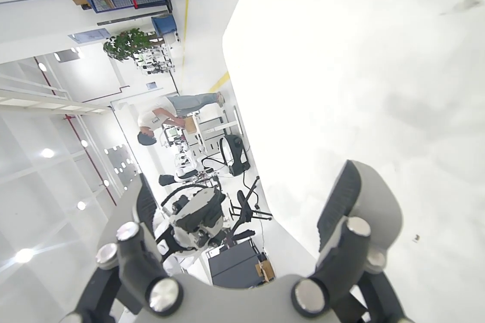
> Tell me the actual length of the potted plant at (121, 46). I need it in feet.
3.6 feet
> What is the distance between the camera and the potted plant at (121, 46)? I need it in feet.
15.0 feet
